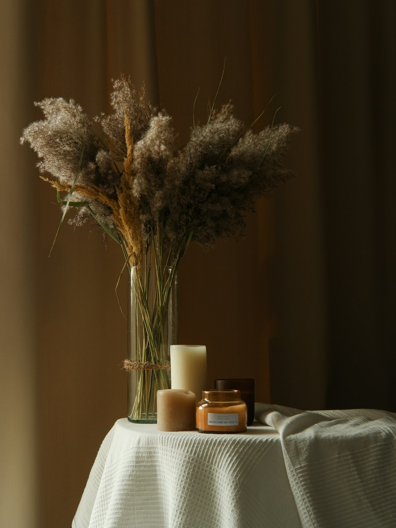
Please tell me the depth of the twine wrapped around vase at <145, 365> as seen from the camera.
5.4 ft
How far from the camera would you say the white pillar candle at <189, 368> is?
5.2 ft
How far does the amber glass jar candle at <221, 412> lie from the point of view of this shot?
4.8 ft
Estimate depth: the clear glass cylinder vase at <149, 337>.
5.4 ft
What is the direct line distance between the twine wrapped around vase at <145, 365> and the clear glass cylinder vase at <149, 337>?
0.2 ft
What's the depth to the dried flower bouquet?
5.2 ft
Which one is closer to the lens, the spot at pixel <178, 36> or the spot at pixel <1, 338>, in this image?
The spot at pixel <1, 338>
what is distance between the amber glass jar candle at <221, 412> and the dried flower bouquet at <155, 179>
1.5 ft
